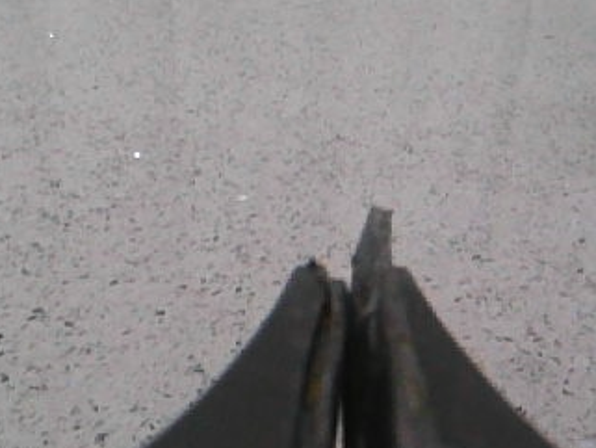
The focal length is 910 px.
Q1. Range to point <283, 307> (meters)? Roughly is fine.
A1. 0.11 meters

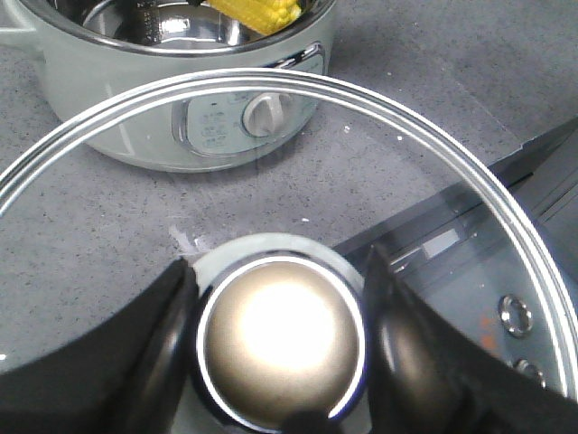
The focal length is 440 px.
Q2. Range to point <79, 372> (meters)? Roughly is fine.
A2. 0.07 meters

